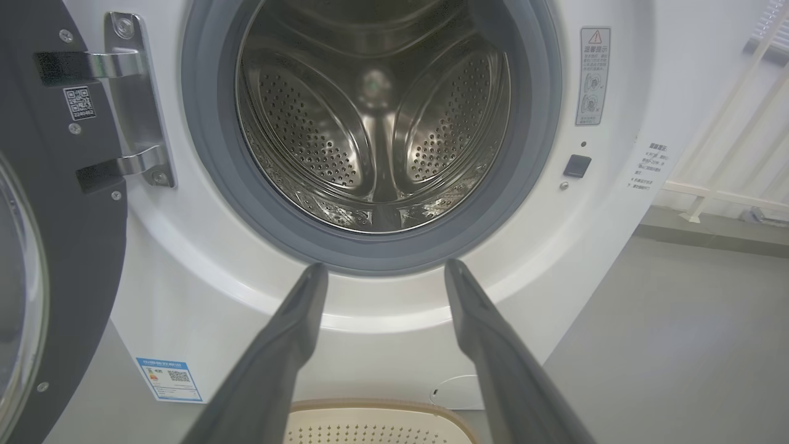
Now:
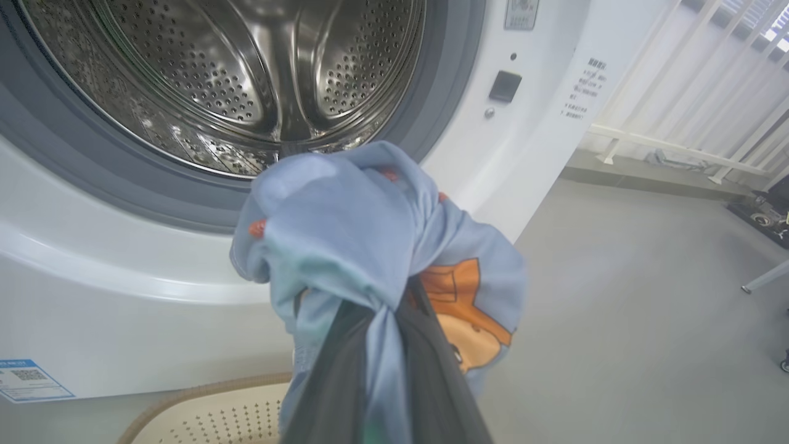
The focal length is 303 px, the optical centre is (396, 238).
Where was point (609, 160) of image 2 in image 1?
[695, 219]
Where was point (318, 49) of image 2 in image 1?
[411, 130]
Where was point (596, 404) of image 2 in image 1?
out of view
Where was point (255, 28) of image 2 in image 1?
[365, 117]
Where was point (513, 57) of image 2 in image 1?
[583, 144]
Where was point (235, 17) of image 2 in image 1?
[351, 109]
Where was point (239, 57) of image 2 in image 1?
[350, 138]
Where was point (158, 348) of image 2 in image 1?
hidden
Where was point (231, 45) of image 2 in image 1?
[345, 129]
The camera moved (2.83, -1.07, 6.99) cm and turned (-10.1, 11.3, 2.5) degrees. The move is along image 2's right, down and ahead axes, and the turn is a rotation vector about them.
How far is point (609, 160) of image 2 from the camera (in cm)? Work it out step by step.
Match in image 1: (695, 219)
Lens distortion: too large to triangulate
Estimated depth ≈ 151.1 cm
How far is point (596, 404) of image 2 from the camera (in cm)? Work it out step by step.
Match in image 1: out of view, so can't triangulate
Estimated depth ≈ 56.4 cm
